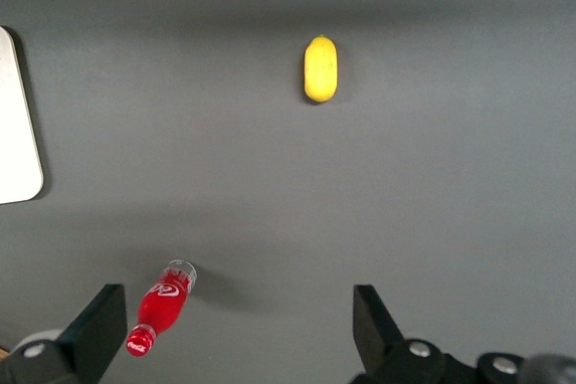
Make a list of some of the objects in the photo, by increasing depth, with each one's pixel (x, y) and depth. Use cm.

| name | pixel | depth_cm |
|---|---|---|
| red soda bottle | [163, 305] | 49.0 |
| yellow oblong object | [321, 63] | 50.7 |

